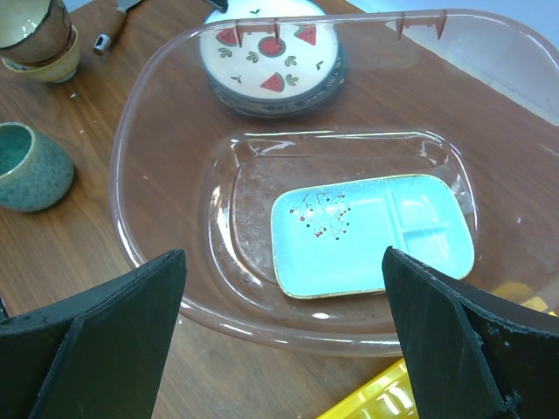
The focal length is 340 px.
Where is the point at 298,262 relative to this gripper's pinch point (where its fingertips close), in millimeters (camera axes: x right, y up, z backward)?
(15, -36, -244)

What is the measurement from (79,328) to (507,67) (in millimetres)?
417

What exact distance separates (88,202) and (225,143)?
0.678 ft

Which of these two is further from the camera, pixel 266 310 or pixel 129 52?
pixel 129 52

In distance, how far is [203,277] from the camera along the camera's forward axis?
0.412 m

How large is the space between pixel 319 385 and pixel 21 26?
626 millimetres

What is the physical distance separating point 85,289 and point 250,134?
11.68 inches

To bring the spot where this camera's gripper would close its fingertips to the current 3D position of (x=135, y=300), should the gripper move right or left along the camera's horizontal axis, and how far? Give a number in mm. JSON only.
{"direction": "left", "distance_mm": 43}

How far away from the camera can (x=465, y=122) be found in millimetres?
480

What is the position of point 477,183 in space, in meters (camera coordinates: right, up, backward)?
(0.243, 0.040, -0.435)

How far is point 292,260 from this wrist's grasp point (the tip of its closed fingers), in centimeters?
24.6

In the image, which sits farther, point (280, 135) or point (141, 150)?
point (280, 135)

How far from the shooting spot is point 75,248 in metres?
0.443

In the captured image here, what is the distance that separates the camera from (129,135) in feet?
1.050

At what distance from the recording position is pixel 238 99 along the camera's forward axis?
1.549 feet

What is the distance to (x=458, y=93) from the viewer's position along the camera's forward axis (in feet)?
1.651

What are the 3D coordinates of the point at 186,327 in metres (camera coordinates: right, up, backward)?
(-0.113, -0.128, -0.387)

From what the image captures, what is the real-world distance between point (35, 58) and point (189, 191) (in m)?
0.324

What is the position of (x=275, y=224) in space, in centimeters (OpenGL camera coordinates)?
(-1.3, -1.2, -40.9)

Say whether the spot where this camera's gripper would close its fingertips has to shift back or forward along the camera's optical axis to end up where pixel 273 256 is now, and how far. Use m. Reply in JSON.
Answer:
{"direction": "forward", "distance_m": 0.240}

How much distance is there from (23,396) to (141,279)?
47 mm

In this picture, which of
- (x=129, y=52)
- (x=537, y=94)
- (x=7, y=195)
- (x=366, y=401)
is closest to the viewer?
(x=366, y=401)

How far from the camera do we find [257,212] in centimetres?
44.4

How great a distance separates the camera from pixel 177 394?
0.357 metres

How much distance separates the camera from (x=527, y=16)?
44.6 centimetres

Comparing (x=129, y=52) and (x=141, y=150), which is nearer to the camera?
(x=141, y=150)

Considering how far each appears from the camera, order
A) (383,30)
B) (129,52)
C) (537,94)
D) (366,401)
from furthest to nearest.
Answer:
(129,52)
(383,30)
(537,94)
(366,401)
